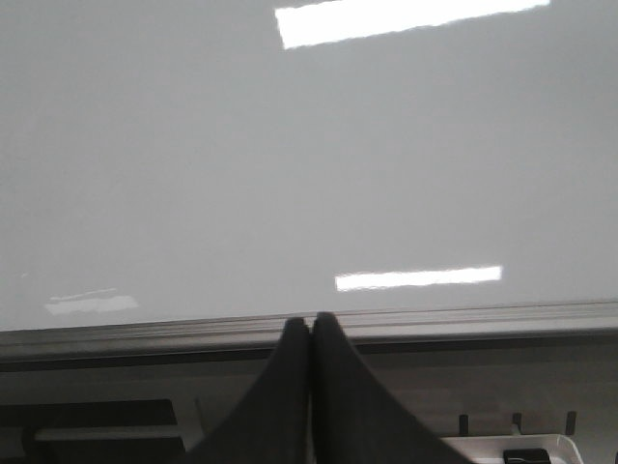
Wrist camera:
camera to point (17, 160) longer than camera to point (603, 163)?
yes
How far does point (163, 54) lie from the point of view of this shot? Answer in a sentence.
Seen from the camera, point (163, 54) lies at a depth of 362 mm.
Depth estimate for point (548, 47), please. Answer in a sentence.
Measured from the camera, point (548, 47) is 319 mm away.
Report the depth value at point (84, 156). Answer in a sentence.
Point (84, 156) sits 357 mm from the camera.
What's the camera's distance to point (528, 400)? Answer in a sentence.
Relative to the camera, point (528, 400) sits at a depth of 355 mm.
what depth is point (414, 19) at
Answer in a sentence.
Point (414, 19) lies at roughly 335 mm from the camera.
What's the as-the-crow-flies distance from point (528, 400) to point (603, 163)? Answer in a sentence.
The vector from point (528, 400) to point (603, 163) has a length of 179 mm.
